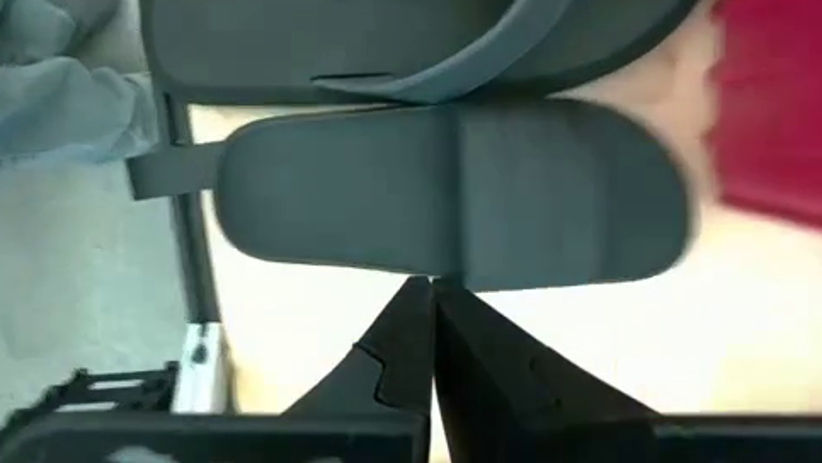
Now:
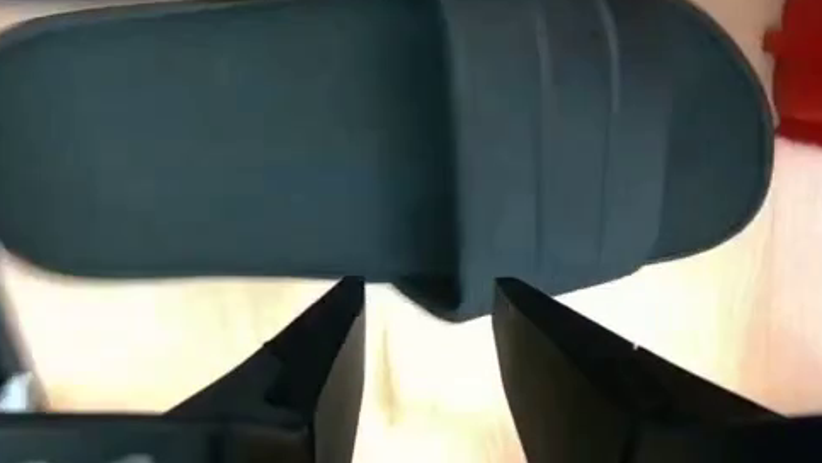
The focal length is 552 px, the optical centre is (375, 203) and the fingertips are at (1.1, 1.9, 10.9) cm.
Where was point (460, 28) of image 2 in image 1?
[470, 133]
